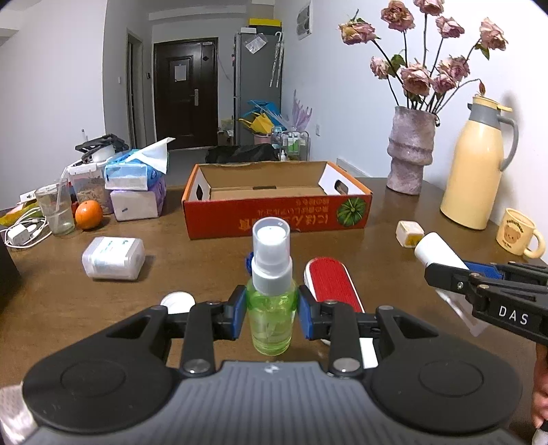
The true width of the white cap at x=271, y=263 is 1.7 centimeters.
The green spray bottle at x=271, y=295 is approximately 2.7 centimeters in width.
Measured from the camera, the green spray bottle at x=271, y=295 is 12.7 centimeters away.
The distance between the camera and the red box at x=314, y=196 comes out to 41.7 centimeters.
